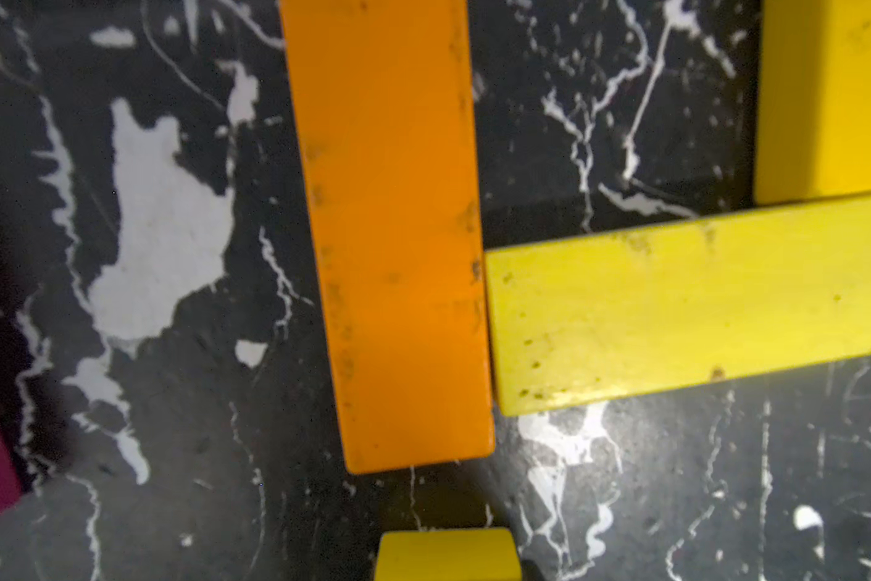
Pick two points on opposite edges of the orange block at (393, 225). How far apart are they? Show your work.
True size ≈ 2.7 cm
Edge pixels: (312, 231), (479, 220)
Size in the image = √((479 - 312)² + (231 - 220)²) = 167 px
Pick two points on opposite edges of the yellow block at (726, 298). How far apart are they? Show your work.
True size ≈ 2.8 cm
Edge pixels: (714, 218), (738, 377)
Size in the image = √((738 - 714)² + (377 - 218)²) = 161 px
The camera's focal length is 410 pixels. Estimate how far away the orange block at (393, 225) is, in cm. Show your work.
Depth = focal length × true size / size in the image = 410 × 2.7 / 167 = 6.6 cm
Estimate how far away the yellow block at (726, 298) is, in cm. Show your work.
Depth = focal length × true size / size in the image = 410 × 2.8 / 161 = 7.1 cm
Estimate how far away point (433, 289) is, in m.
0.071
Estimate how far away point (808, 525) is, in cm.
10.5
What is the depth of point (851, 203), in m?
0.073
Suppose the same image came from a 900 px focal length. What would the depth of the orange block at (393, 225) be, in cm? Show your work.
Depth = focal length × true size / size in the image = 900 × 2.7 / 167 = 14.6 cm
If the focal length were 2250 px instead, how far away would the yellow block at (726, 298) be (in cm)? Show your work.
Depth = focal length × true size / size in the image = 2250 × 2.8 / 161 = 39.1 cm
